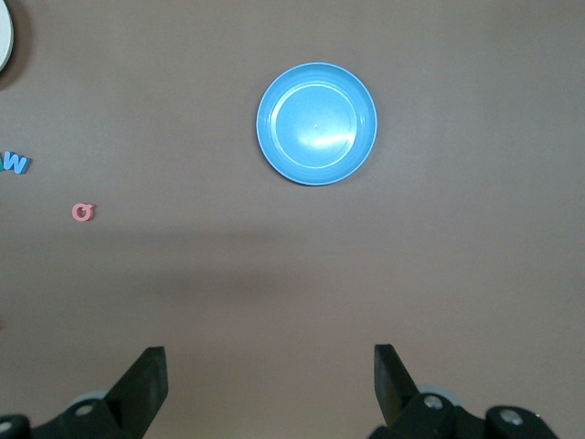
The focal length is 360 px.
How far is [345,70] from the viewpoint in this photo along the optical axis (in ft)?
1.867

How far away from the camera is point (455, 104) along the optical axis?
1.930 feet

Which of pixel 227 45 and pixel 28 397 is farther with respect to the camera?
pixel 28 397

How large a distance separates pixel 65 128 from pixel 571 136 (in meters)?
0.864

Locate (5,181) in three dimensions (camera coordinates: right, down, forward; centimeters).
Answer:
(-51.4, -7.0, 62.1)

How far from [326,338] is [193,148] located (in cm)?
41.1

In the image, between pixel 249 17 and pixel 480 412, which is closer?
pixel 249 17

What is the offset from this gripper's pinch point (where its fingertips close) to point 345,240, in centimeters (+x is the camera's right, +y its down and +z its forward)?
(9.9, -2.5, 45.6)

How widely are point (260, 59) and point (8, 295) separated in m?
0.623

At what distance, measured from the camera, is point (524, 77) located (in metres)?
0.580

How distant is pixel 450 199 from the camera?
23.88 inches

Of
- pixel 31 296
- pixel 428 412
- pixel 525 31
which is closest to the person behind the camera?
pixel 428 412

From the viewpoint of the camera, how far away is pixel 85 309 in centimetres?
64.5

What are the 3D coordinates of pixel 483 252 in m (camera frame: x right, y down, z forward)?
(0.330, 0.056, 0.615)

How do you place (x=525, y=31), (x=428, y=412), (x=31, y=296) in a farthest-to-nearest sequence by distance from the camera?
1. (x=31, y=296)
2. (x=525, y=31)
3. (x=428, y=412)

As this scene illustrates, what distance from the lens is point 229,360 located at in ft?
2.128

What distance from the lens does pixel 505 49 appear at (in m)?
0.576

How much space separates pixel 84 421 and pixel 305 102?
55.8cm

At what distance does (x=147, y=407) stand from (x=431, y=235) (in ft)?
1.861

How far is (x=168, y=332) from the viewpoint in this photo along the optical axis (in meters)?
0.645

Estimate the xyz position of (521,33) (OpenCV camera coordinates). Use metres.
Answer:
(0.371, -0.307, 0.573)

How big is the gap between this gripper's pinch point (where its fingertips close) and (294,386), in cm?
54.6

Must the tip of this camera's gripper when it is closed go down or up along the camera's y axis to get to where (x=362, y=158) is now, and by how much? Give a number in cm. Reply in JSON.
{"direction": "up", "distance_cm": 16.3}

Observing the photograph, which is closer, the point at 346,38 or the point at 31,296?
the point at 346,38

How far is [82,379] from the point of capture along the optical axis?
66.1cm

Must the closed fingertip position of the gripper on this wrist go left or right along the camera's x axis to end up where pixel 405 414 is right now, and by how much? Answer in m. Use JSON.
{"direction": "right", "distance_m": 0.043}

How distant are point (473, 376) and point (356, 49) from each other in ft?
2.011
